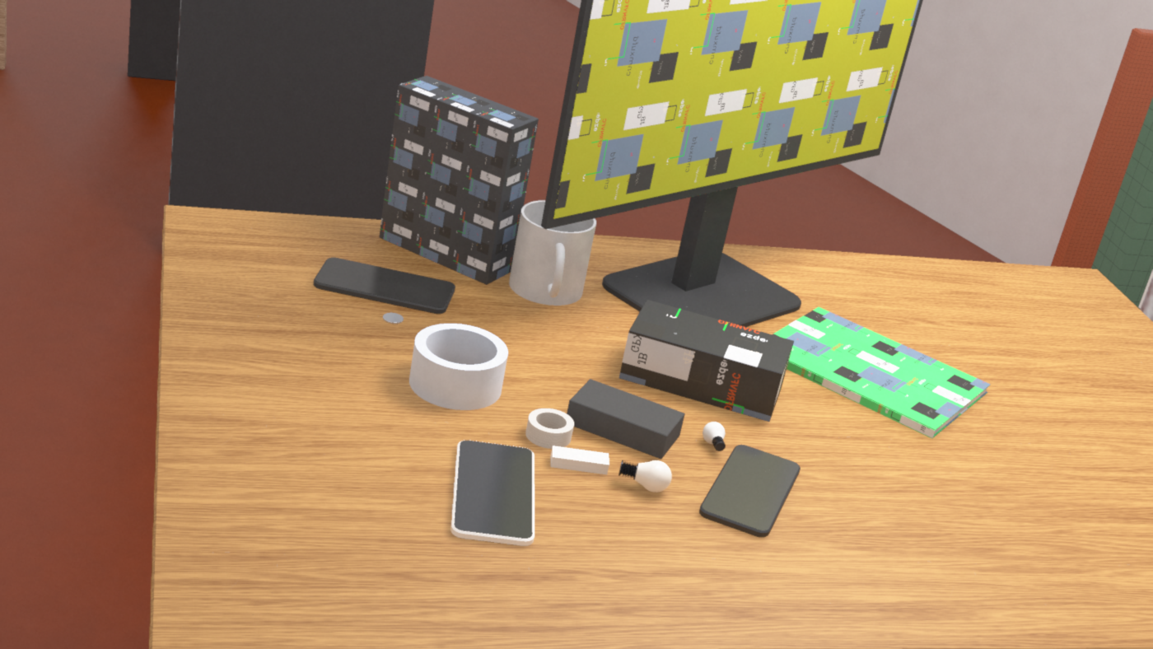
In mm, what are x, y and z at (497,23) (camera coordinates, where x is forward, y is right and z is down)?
(5598, -279, -1058)

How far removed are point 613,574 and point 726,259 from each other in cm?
72.6

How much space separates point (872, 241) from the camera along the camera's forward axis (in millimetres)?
4429

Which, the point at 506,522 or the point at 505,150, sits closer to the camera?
the point at 506,522

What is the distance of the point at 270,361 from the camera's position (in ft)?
5.49

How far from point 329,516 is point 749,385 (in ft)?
1.68

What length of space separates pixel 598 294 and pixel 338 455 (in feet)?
1.67

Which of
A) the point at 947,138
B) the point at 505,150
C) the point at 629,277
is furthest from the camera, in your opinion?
the point at 947,138

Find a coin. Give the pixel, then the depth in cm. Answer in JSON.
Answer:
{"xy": [393, 318], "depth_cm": 179.9}

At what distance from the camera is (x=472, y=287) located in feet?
6.25

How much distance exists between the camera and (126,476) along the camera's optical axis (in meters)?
2.85

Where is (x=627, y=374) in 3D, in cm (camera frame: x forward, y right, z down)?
(176.6, 5.6, 5.5)

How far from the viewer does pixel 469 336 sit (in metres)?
1.71

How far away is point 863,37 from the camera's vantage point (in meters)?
1.97

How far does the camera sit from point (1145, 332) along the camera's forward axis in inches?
84.05

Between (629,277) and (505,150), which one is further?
(629,277)

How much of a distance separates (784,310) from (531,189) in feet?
7.92

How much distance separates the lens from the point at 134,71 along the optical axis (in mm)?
4543
